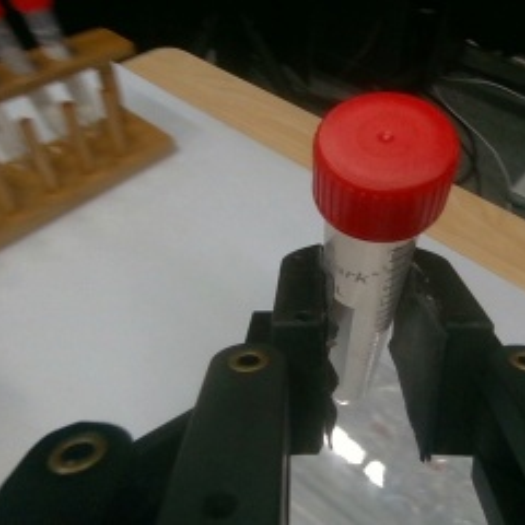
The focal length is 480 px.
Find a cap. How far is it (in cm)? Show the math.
Pixel: (388, 143)
Edge pixels: (386, 92), (386, 241)
Span in the image = 241 − 92 = 149 px
Real span ≈ 1.8 cm
Distance = focal length × real span ÷ span in the image = 480 × 1.8 ÷ 149 = 5.8 cm
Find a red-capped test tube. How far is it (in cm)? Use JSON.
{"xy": [47, 33], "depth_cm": 31.6}
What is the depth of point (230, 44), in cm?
148.1
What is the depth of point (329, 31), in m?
1.393
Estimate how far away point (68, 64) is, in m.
0.329
